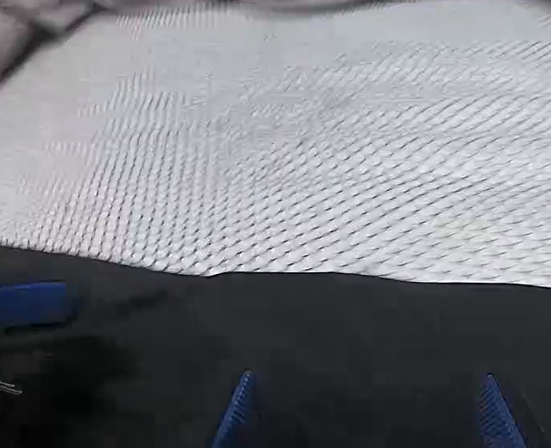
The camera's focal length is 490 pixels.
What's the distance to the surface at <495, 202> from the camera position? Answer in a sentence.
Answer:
The camera is 24.6 cm from the surface at <495, 202>.
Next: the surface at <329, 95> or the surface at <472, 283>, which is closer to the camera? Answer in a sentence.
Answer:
The surface at <472, 283> sits closer.
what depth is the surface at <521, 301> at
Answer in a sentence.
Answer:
The surface at <521, 301> sits about 19.7 cm away.
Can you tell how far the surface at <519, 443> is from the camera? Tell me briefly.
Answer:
Looks like 7.8 cm.
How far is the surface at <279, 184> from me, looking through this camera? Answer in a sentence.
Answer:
It's 30.2 cm away.
